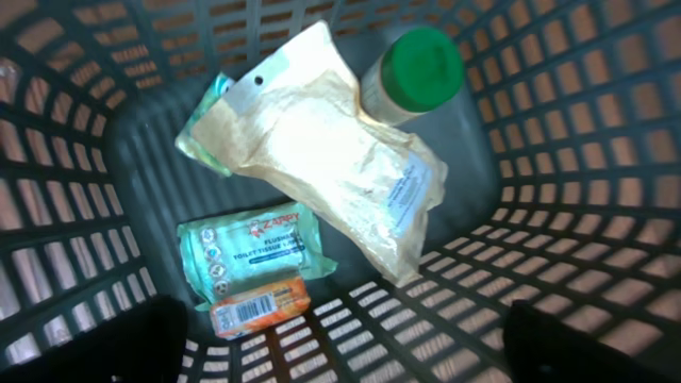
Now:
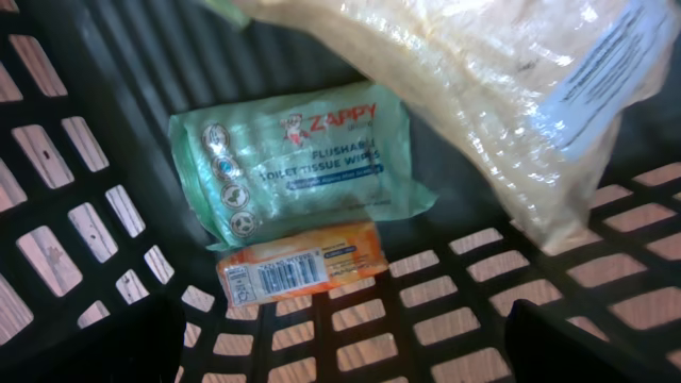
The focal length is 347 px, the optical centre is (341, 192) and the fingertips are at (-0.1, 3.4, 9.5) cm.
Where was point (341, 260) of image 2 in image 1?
[284, 297]
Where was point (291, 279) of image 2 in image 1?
[255, 311]
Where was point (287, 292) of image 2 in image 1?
[253, 320]
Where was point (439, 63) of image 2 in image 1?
[328, 191]
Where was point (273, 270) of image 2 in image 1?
[245, 307]
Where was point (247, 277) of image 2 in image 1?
[229, 313]
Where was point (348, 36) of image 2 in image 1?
[283, 181]
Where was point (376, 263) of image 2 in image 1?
[303, 297]
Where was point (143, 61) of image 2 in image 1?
[164, 195]
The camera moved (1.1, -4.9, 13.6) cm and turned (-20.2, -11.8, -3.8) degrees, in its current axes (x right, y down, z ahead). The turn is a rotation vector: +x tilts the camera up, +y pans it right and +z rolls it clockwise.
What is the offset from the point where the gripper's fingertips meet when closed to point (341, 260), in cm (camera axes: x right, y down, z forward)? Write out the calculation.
Same point in image 1: (284, 297)
Lens distortion: small
Corrected for the turn = (284, 297) rotated by (20.2, 11.8, 3.8) degrees = (355, 169)
Parallax in y = 169 − 260 = -91 px
Pixels from centre = 169 − 192 = -23 px
Depth = (focal length × move down − pixels from centre × move ahead) ÷ parallax = (347 × (-4.9) − (-23) × 13.6) ÷ (-91) = (-1700.3 − (-312.8)) ÷ (-91) = -1387.5 ÷ (-91) = 15.2 cm
Right of the camera = (x − centre x) × depth ÷ focal length = (341 − 341) × 15.2 ÷ 347 = 0.0 cm
Down from the camera = (y − centre y) × depth ÷ focal length = (260 − 192) × 15.2 ÷ 347 = 3.0 cm
Offset = (right, down, depth) − fingertips = (0.0, 3.0, 15.2) − (-0.1, 3.4, 9.5) = (0.1, -0.4, 5.7) cm
Between the fingers? no
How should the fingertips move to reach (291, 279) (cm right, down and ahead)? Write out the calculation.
Same point in image 1: (255, 311)
Lens distortion: small
Corrected for the turn = (255, 311) rotated by (20.2, 11.8, 3.8) degrees = (328, 179)
Parallax in y = 179 − 279 = -100 px
Pixels from centre = 179 − 192 = -13 px
Depth = (focal length × move down − pixels from centre × move ahead) ÷ parallax = (347 × (-4.9) − (-13) × 13.6) ÷ (-100) = (-1700.3 − (-176.8)) ÷ (-100) = -1523.5 ÷ (-100) = 15.2 cm
Right of the camera = (x − centre x) × depth ÷ focal length = (291 − 341) × 15.2 ÷ 347 = -2.2 cm
Down from the camera = (y − centre y) × depth ÷ focal length = (279 − 192) × 15.2 ÷ 347 = 3.8 cm
Offset = (right, down, depth) − fingertips = (-2.2, 3.8, 15.2) − (-0.1, 3.4, 9.5) = (-2.1, 0.4, 5.7) cm
Between the fingers? no
